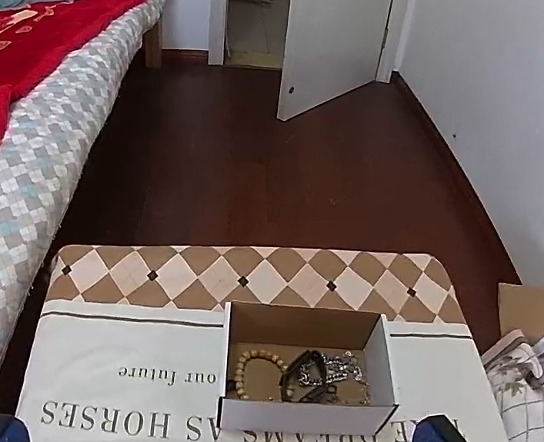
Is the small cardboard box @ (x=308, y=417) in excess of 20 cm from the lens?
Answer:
Yes.
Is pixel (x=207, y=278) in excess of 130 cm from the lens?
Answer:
No.
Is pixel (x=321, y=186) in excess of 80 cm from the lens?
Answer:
Yes.
